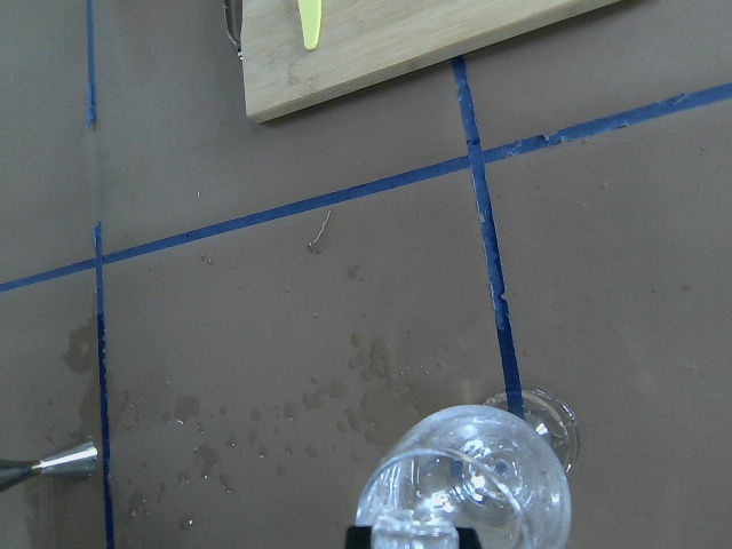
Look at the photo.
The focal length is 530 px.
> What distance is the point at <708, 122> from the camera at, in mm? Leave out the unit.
330
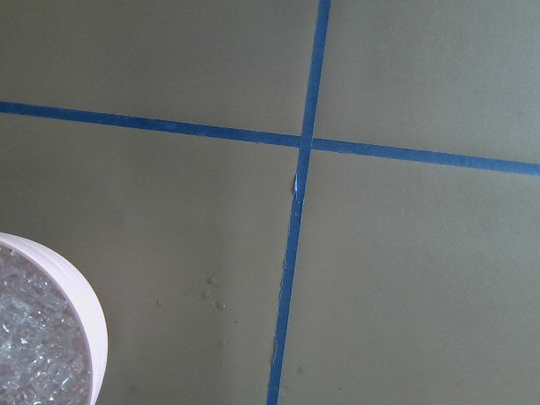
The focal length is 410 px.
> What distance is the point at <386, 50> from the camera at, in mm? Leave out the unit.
356
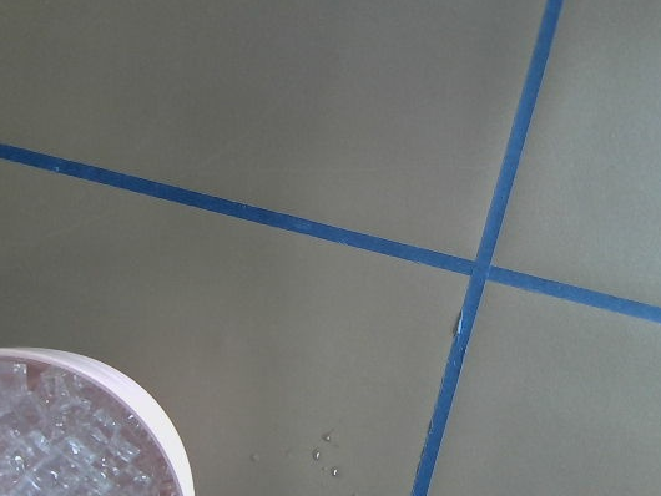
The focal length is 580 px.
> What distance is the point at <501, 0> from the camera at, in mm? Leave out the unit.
375
